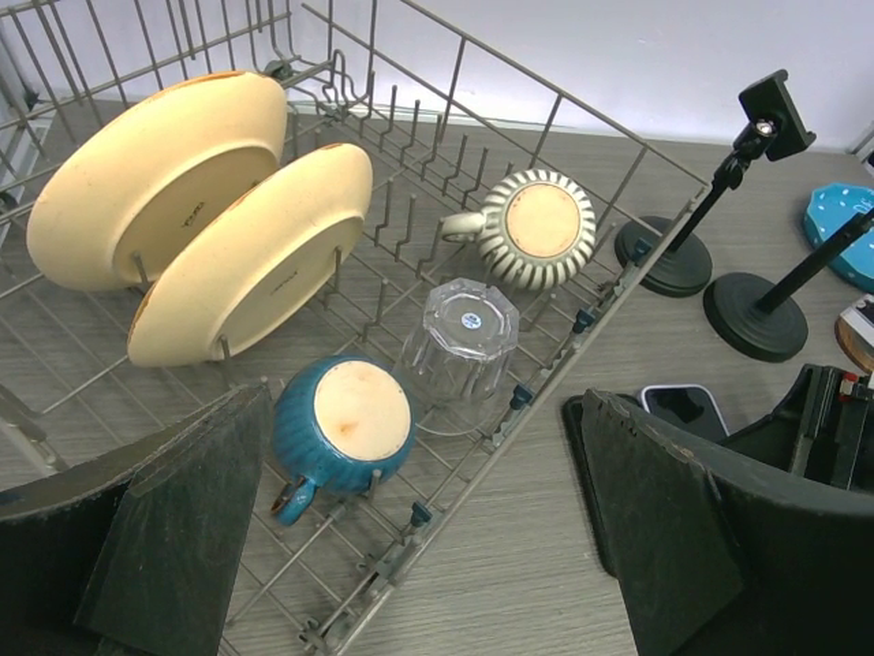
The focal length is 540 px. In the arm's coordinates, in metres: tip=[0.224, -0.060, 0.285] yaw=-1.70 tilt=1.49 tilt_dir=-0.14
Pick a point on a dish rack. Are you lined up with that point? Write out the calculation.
Dish rack: pixel (314, 580)
Going straight down, the gripper lands at: (366, 572)
Gap right in the image ≈ -0.033 m
Gap up in the image ≈ 0.000 m
Image right, in the arm's axes = (cos(yaw), sin(yaw)) = (cos(-1.70), sin(-1.70)) = (-0.129, -0.992)
Image up, in the arm's axes = (-sin(yaw), cos(yaw)) = (0.992, -0.129)
Move = gap right × image right + gap up × image up = -0.033 × (-0.129, -0.992) + 0.000 × (0.992, -0.129) = (0.004, 0.033) m
Target = tip + move = (0.224, -0.060) + (0.004, 0.033) = (0.228, -0.027) m
Length of the move = √(0.004² + 0.033²) = 0.033 m
Lined up (within 0.02 m)? 0.033 ≥ 0.02, so no
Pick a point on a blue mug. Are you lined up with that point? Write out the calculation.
Blue mug: pixel (344, 427)
Going straight down, the gripper lands at: (366, 572)
Gap right in the image ≈ -0.022 m
Gap up in the image ≈ 0.059 m
Image right, in the arm's axes = (cos(yaw), sin(yaw)) = (cos(-1.70), sin(-1.70)) = (-0.129, -0.992)
Image up, in the arm's axes = (-sin(yaw), cos(yaw)) = (0.992, -0.129)
Move = gap right × image right + gap up × image up = -0.022 × (-0.129, -0.992) + 0.059 × (0.992, -0.129) = (0.061, 0.014) m
Target = tip + move = (0.224, -0.060) + (0.061, 0.014) = (0.285, -0.046) m
Length of the move = √(0.061² + 0.014²) = 0.063 m
Lined up (within 0.02 m)? 0.063 ≥ 0.02, so no
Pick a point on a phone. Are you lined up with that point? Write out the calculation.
Phone: pixel (687, 406)
Going straight down, the gripper lands at: (366, 572)
Gap right in the image ≈ 0.283 m
Gap up in the image ≈ 0.152 m
Image right, in the arm's axes = (cos(yaw), sin(yaw)) = (cos(-1.70), sin(-1.70)) = (-0.129, -0.992)
Image up, in the arm's axes = (-sin(yaw), cos(yaw)) = (0.992, -0.129)
Move = gap right × image right + gap up × image up = 0.283 × (-0.129, -0.992) + 0.152 × (0.992, -0.129) = (0.114, -0.300) m
Target = tip + move = (0.224, -0.060) + (0.114, -0.300) = (0.338, -0.360) m
Length of the move = √(0.114² + (-0.300)²) = 0.321 m
Lined up (within 0.02 m)? 0.321 ≥ 0.02, so no
